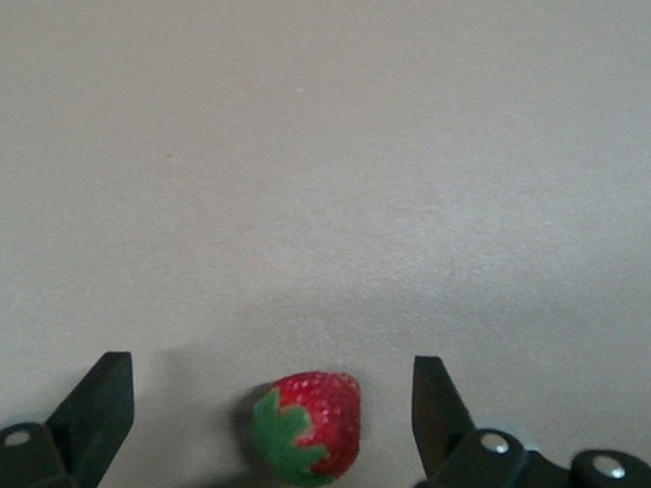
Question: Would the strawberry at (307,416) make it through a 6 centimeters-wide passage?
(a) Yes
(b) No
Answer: (a)

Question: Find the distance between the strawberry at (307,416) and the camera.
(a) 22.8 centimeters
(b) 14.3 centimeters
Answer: (b)

